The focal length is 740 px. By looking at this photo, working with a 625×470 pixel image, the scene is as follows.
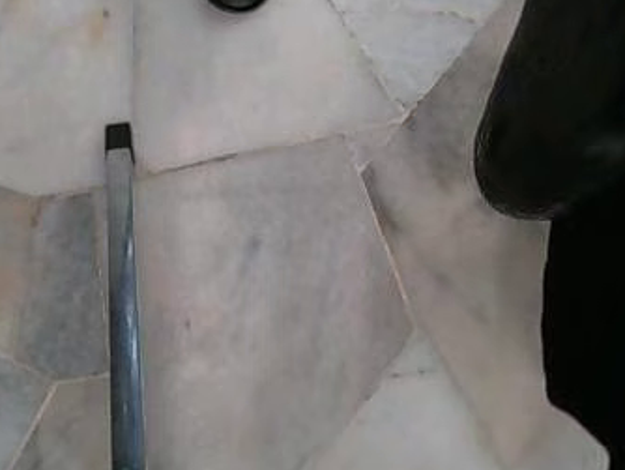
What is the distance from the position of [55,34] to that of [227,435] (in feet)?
1.271

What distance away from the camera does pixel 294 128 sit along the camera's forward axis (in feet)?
2.135

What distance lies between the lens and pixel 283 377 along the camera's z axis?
0.687 m

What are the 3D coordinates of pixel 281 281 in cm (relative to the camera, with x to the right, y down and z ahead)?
(-2.9, 4.2, 67.2)

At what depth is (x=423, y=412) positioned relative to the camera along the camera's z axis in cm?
71.6

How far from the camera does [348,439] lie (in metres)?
0.708

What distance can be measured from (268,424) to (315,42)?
0.346 metres

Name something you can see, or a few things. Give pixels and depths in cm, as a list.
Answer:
- marble floor (242,349): 67.6 cm

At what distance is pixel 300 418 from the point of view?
696mm

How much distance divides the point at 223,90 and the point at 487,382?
1.198 ft

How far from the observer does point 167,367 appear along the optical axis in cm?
66.7

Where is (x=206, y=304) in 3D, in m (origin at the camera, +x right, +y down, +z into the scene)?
(-0.096, 0.062, 0.663)

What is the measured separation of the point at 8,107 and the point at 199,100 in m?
0.161

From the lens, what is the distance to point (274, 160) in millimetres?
653

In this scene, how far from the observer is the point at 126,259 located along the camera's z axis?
516mm
